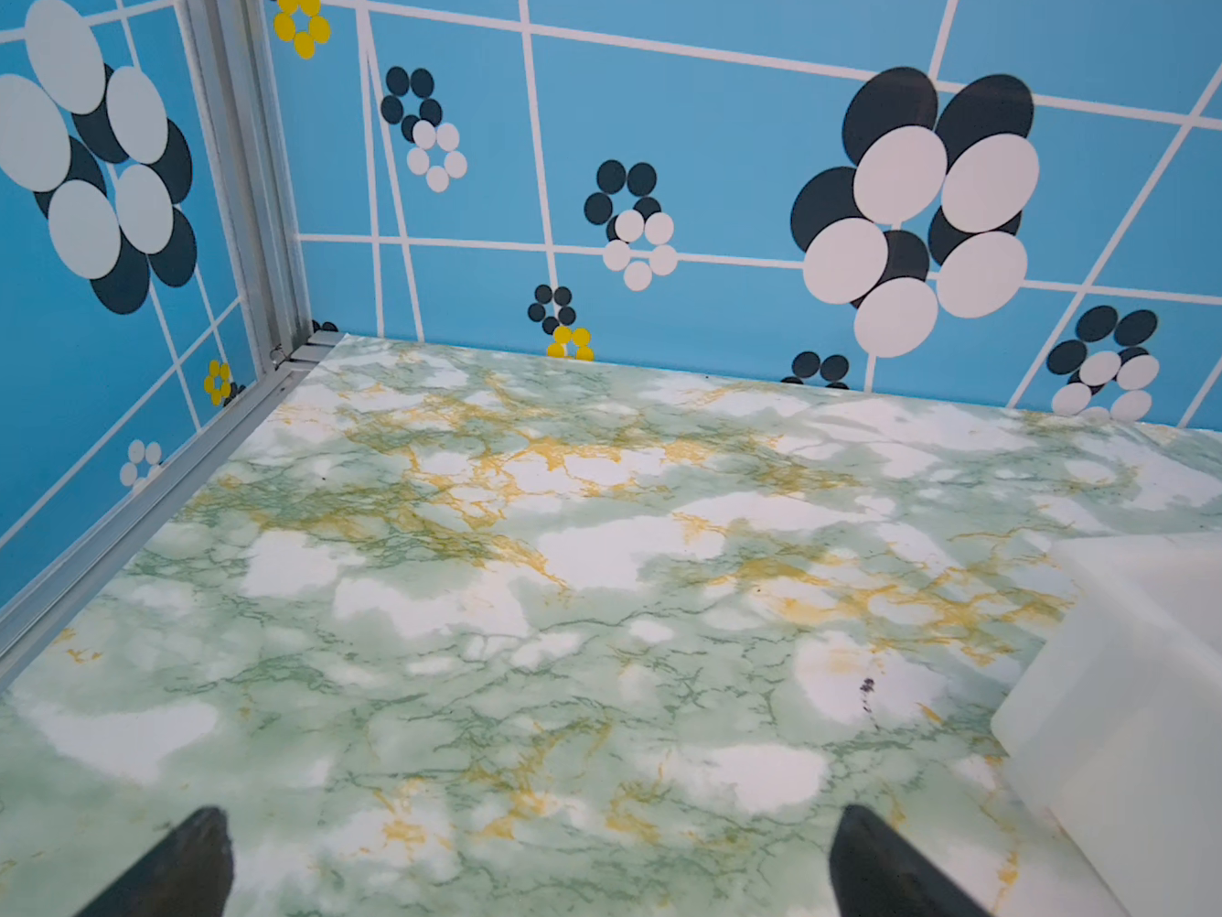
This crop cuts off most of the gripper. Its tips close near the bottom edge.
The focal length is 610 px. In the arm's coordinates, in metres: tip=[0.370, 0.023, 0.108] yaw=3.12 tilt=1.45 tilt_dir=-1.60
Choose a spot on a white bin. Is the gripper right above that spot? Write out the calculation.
White bin: pixel (1181, 724)
Where the gripper would land: below the image
Offset right in the image: about 0.176 m
Offset up in the image: about 0.049 m
Image right, in the arm's axes = (cos(yaw), sin(yaw)) = (cos(3.12), sin(3.12)) = (-1.000, 0.022)
Image up, in the arm's axes = (-sin(yaw), cos(yaw)) = (-0.022, -1.000)
Move = offset right * image right + offset up * image up = 0.176 * (-1.000, 0.022) + 0.049 * (-0.022, -1.000) = (-0.177, -0.045) m
Target = tip + move = (0.370, 0.023) + (-0.177, -0.045) = (0.193, -0.022) m
Length of the move = sqrt((-0.177)^2 + (-0.045)^2) = 0.183 m
Lined up (within 0.02 m)? 0.183 >= 0.02, so no
